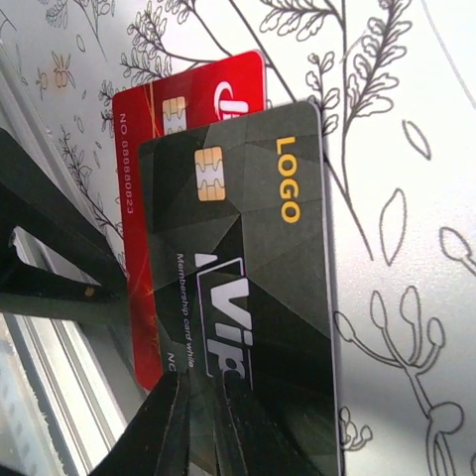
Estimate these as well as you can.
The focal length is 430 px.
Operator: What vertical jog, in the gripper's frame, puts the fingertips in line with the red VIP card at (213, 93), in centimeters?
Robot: It's 6.1 cm up in the gripper's frame.
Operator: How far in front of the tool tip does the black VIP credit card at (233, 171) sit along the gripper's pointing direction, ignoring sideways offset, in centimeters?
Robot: 1.3 cm forward.
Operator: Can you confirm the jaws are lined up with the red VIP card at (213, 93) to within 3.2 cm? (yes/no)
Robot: no
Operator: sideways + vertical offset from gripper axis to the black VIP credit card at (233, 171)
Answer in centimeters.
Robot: You'd move 0.5 cm right and 4.7 cm up.
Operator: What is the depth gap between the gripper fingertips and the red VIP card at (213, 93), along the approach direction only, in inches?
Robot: I'd say 0.8 in.
